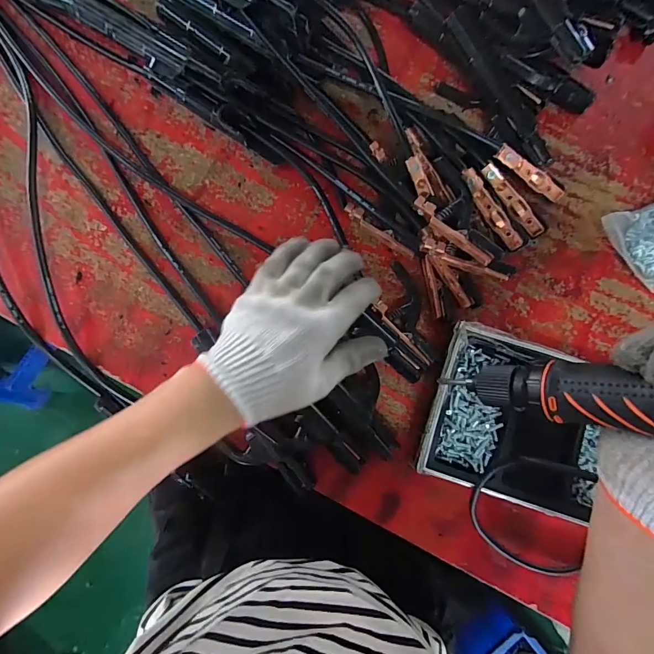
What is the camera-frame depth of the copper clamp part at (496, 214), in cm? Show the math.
Edges: (462, 171), (517, 249)
True size parallel to the image plane ≈ 10.0 cm
Size in the image = √((517 - 462)² + (249 - 171)²) = 95 px
Focal length ≈ 380 px
Distance from the camera = focal length · true size / size in the image = 380 · 10.0 / 95 = 40.0 cm
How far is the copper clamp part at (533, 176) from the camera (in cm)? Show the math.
Edges: (500, 148), (560, 199)
True size parallel to the image plane ≈ 8.6 cm
Size in the image = √((560 - 500)² + (199 - 148)²) = 79 px
Distance from the camera = focal length · true size / size in the image = 380 · 8.6 / 79 = 41.4 cm
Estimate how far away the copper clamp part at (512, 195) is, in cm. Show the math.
Edges: (483, 168), (541, 234)
True size parallel to the image plane ≈ 9.5 cm
Size in the image = √((541 - 483)² + (234 - 168)²) = 88 px
Distance from the camera = focal length · true size / size in the image = 380 · 9.5 / 88 = 41.0 cm
